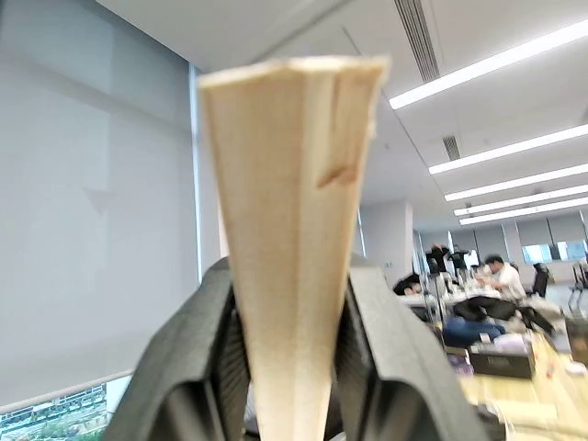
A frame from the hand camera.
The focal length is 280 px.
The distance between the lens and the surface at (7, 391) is 1.082m.
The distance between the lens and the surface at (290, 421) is 0.087m.
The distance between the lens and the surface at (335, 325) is 0.068m.
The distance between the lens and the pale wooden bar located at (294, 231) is 0.056m.
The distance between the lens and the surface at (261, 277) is 0.060m.
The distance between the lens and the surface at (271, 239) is 0.057m.
